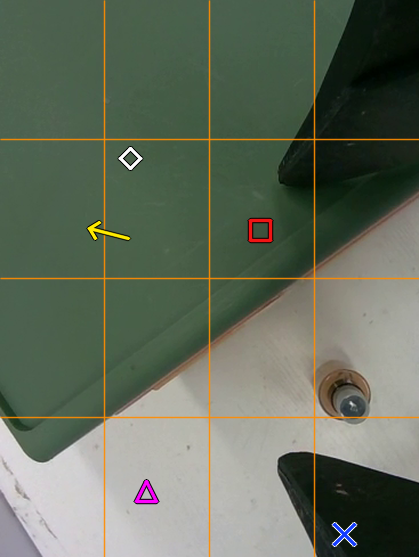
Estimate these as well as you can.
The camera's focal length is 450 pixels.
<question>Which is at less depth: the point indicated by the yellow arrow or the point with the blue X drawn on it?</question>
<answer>point with the blue X drawn on it</answer>
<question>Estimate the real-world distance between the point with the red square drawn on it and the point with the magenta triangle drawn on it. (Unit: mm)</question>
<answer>302</answer>
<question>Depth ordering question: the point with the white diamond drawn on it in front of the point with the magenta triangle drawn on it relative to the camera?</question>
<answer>Yes</answer>
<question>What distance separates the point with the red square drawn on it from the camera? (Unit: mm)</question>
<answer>151</answer>
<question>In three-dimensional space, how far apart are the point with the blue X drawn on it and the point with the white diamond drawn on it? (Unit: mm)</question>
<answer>132</answer>
